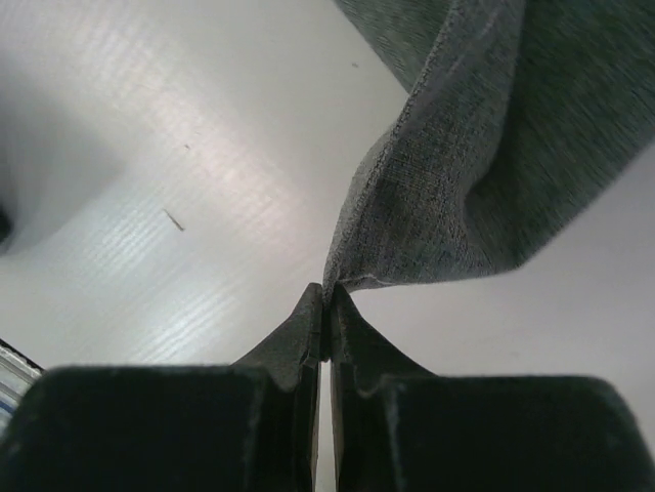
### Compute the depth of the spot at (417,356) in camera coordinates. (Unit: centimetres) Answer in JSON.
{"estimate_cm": 22.0}

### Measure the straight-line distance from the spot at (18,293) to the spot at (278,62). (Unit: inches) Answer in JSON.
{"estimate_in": 8.7}

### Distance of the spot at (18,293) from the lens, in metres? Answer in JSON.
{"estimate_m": 0.246}

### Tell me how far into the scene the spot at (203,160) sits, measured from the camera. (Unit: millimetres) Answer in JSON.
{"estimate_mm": 183}

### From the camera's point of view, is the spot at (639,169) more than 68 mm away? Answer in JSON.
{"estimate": true}

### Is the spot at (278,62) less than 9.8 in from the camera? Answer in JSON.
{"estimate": true}

